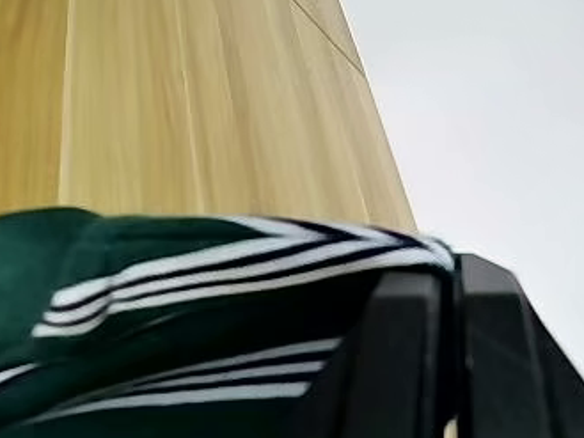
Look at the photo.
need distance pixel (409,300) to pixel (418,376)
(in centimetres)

1.3

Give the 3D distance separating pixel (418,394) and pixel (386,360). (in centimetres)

0.6

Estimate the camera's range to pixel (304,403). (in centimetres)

6.5

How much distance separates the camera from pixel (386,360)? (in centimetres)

6.7

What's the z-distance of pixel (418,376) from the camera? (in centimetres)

6.4

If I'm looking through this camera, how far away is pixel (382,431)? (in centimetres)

6.0

